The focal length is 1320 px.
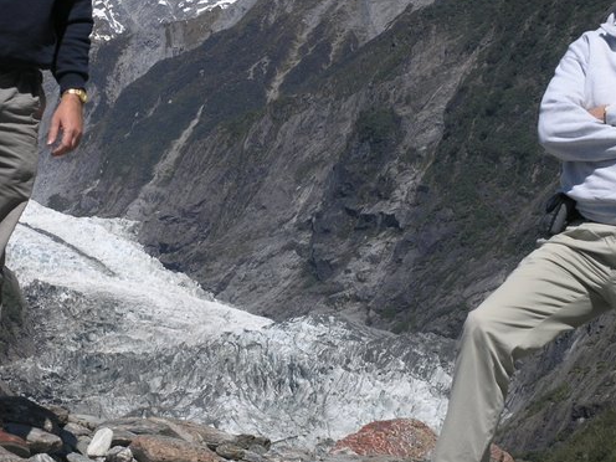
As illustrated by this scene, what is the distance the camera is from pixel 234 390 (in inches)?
2425

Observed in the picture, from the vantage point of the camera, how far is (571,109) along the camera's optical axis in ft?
16.4

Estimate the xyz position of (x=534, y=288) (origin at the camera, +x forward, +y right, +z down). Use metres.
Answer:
(5.01, 0.84, 0.21)

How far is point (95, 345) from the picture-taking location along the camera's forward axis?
245 feet

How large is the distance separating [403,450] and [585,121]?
6551 millimetres

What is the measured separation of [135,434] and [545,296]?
318 centimetres

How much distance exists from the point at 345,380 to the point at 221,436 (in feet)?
180

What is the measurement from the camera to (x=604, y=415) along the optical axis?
3742cm

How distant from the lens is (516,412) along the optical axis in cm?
4903

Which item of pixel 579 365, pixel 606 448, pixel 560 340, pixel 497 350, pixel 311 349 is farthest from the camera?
pixel 311 349

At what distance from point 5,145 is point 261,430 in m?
48.3

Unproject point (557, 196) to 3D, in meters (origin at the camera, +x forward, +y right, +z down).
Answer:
(5.23, 0.97, -0.13)

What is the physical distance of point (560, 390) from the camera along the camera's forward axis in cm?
4484

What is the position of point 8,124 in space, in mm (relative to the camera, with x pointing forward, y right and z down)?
(5884, -1352, -478)

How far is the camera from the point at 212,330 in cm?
7807

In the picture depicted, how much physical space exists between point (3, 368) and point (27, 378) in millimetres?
1638

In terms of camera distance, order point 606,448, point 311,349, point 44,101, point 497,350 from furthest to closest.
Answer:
point 311,349
point 606,448
point 44,101
point 497,350

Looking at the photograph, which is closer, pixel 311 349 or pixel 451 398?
pixel 451 398

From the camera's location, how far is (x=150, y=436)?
7.14m

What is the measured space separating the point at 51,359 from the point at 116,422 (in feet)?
200

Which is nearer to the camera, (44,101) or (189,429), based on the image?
(44,101)

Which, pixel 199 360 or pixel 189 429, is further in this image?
pixel 199 360

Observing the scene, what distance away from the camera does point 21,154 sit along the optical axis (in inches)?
236
